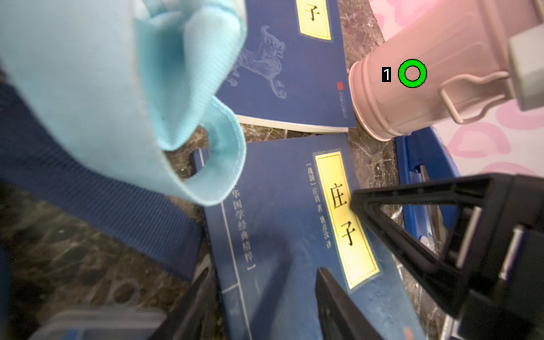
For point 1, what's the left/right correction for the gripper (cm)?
From here, 12.5 centimetres right.
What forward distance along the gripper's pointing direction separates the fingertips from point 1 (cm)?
About 11.1 centimetres along the axis.
